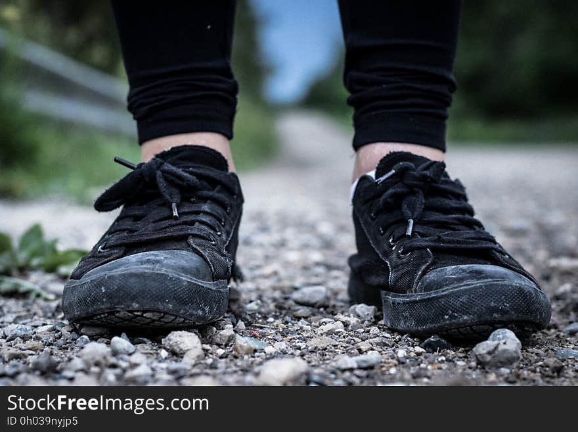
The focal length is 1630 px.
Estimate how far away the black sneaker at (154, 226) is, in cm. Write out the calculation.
Edge pixels: (177, 146), (177, 328)
Real size across the line of sight ≈ 11.8 cm
Size in pixels = 328 − 146 = 182 px
Depth = focal length × real size ÷ size in pixels = 1630 × 11.8 ÷ 182 = 105.7 cm
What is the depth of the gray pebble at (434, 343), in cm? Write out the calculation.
Edge pixels: (420, 346), (450, 344)
Real size across the line of sight ≈ 1.9 cm
Size in pixels = √((450 − 420)² + (346 − 344)²) = 30 px
Depth = focal length × real size ÷ size in pixels = 1630 × 1.9 ÷ 30 = 103.2 cm
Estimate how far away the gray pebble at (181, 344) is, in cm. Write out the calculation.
Edge pixels: (161, 343), (201, 343)
Real size across the line of sight ≈ 2.5 cm
Size in pixels = 201 − 161 = 40 px
Depth = focal length × real size ÷ size in pixels = 1630 × 2.5 ÷ 40 = 101.9 cm
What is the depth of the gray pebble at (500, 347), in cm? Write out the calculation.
Edge pixels: (473, 348), (521, 347)
Real size across the line of sight ≈ 3.0 cm
Size in pixels = √((521 − 473)² + (348 − 347)²) = 48 px
Depth = focal length × real size ÷ size in pixels = 1630 × 3.0 ÷ 48 = 101.9 cm
